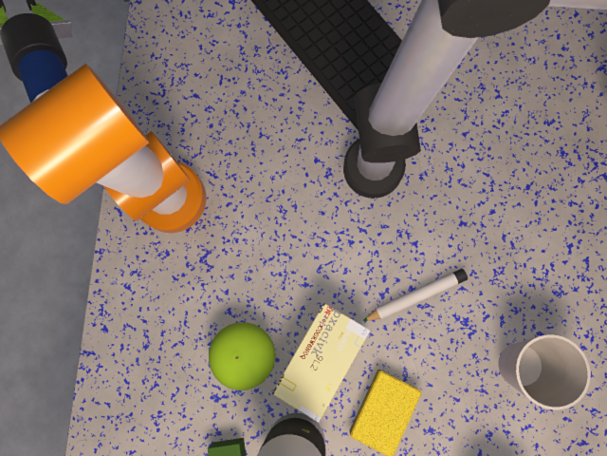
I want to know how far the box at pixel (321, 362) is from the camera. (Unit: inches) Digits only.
27.0
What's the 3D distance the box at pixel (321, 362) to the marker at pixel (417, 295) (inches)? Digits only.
6.4
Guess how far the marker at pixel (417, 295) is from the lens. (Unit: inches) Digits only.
29.7
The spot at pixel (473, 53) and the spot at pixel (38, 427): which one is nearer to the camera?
spot at pixel (473, 53)
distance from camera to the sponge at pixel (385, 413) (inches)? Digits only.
28.3
